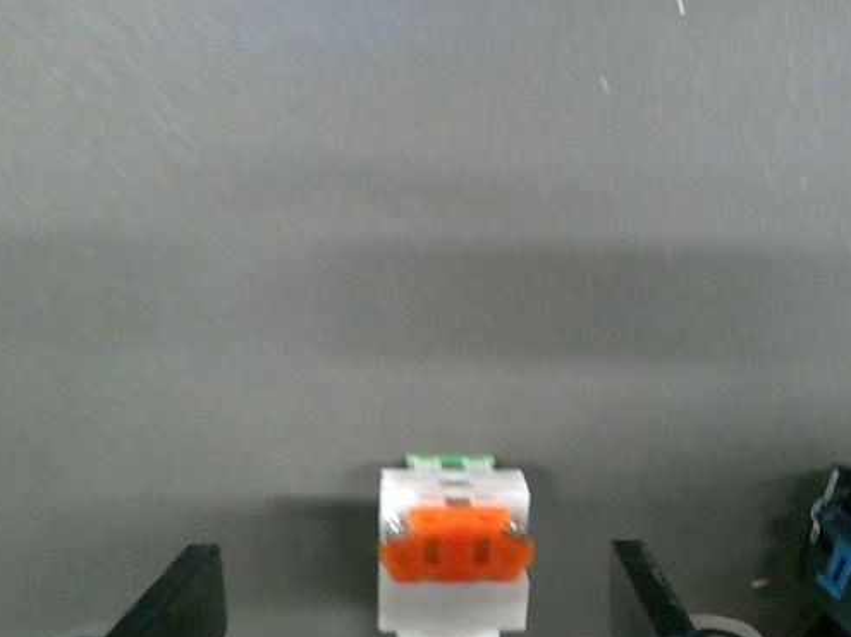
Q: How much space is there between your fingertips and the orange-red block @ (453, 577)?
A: About 1.2 centimetres.
